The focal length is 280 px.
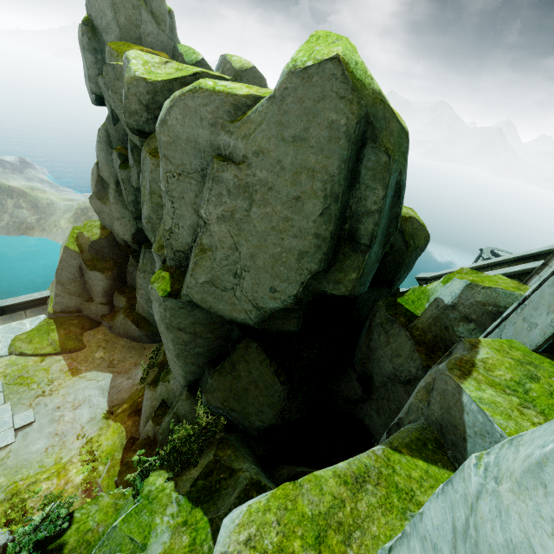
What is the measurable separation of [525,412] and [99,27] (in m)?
18.7

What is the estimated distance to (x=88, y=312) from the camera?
66.7ft

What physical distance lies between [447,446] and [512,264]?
16.1m

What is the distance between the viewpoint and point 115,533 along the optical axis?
17.5 ft

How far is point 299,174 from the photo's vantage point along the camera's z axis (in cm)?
476

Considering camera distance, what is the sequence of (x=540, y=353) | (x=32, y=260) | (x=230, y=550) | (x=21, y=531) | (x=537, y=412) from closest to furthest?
(x=230, y=550)
(x=537, y=412)
(x=540, y=353)
(x=21, y=531)
(x=32, y=260)

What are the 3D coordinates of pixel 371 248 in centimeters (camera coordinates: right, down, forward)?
(192, -57, 560)

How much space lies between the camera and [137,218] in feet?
51.7

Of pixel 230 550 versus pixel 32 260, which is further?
pixel 32 260

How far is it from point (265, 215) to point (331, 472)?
3988 mm

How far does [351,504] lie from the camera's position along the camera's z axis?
2.52 m

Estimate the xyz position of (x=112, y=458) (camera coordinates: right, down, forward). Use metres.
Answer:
(-6.47, 7.16, 10.93)

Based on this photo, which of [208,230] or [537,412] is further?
[208,230]

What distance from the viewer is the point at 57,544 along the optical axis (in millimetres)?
5672

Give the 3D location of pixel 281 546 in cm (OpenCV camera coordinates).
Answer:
(4, 205, 210)

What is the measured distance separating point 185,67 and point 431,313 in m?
10.4

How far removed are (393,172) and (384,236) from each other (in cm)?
152

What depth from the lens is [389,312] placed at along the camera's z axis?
7168 millimetres

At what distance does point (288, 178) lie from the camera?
4.83m

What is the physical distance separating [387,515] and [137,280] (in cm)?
1910

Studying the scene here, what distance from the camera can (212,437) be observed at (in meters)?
6.89

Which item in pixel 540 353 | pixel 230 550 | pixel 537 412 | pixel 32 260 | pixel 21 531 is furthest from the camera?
pixel 32 260

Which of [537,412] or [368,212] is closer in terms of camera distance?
[537,412]
